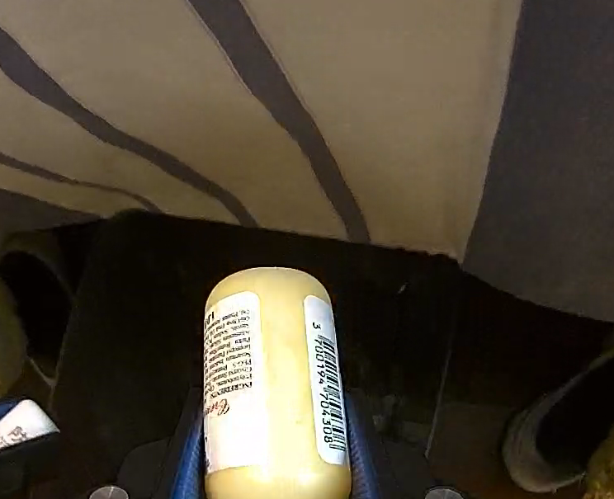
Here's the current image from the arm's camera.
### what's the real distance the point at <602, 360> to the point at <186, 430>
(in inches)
14.5 in.

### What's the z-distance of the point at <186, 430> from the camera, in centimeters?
9.5 cm.

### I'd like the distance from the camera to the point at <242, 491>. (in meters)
0.086 m.

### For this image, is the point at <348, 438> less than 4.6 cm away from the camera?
No.

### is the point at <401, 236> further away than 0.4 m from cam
No.

